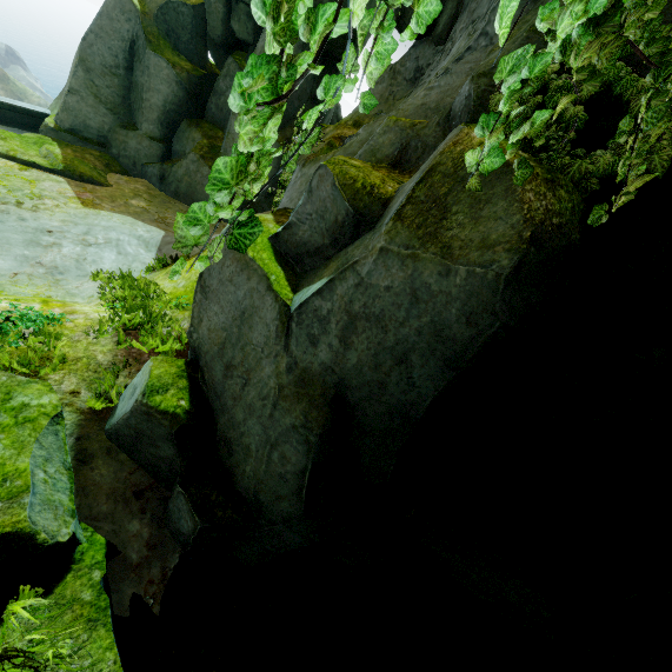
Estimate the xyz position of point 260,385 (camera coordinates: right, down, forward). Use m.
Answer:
(-0.79, 0.52, 3.95)

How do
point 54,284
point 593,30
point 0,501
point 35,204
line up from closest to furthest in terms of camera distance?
point 593,30 < point 0,501 < point 54,284 < point 35,204

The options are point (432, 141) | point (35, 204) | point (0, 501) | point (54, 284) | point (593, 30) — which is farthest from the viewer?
point (35, 204)

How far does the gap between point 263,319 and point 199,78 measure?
14.6 meters

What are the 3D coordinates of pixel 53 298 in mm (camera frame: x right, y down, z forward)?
(-5354, -709, 7065)

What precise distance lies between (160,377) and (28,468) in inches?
55.6

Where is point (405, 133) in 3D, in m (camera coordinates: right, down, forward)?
(0.90, -2.60, 4.90)

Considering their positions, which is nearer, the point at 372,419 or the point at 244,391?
the point at 372,419

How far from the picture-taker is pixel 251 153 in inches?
66.3

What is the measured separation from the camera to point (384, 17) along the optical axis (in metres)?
1.92

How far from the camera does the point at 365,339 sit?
132 inches

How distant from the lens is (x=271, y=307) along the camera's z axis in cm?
388

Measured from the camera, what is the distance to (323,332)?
355 cm

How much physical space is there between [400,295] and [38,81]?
8277cm

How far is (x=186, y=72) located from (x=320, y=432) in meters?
15.5

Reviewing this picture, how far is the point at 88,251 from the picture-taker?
8865 millimetres

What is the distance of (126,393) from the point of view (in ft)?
14.7

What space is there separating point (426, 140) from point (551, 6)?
274 cm

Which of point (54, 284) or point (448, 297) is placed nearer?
point (448, 297)

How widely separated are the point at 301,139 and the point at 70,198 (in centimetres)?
1179

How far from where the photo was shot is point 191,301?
676 centimetres

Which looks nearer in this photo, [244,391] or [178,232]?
[178,232]

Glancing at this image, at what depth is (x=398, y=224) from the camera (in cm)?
309
